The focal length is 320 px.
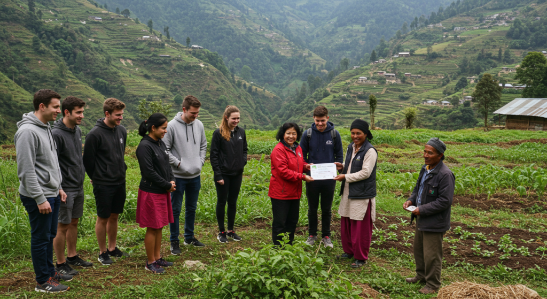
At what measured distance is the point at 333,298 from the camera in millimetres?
2863

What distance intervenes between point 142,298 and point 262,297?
1.27 m

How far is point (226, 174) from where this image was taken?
4734mm

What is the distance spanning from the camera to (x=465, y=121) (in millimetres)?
52906

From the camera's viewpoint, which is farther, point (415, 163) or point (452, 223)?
point (415, 163)

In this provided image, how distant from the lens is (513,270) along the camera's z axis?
14.0 ft

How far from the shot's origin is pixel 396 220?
618 centimetres

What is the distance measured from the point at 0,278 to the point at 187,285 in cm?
208

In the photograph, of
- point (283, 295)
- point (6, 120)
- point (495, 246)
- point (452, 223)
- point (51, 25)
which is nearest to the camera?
point (283, 295)

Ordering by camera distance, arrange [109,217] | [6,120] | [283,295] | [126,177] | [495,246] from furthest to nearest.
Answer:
[6,120] → [126,177] → [495,246] → [109,217] → [283,295]

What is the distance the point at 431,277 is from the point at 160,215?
317 cm

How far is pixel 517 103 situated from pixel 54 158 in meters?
36.3

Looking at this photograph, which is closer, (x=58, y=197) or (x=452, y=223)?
(x=58, y=197)

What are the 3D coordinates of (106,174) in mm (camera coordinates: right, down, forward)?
(-2012, 302, 3881)

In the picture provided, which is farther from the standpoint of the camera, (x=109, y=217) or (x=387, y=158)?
(x=387, y=158)

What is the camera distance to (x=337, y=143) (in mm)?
4742

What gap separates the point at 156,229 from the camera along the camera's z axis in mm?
3852

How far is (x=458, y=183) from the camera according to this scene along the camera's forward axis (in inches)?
313

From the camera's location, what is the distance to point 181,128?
448cm

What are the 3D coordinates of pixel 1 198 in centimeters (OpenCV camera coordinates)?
(-439, 79, 522)

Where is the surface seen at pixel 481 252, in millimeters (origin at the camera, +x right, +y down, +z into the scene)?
(3037, 1509, 4727)

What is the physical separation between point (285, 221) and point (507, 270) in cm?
299

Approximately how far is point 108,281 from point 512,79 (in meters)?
83.6
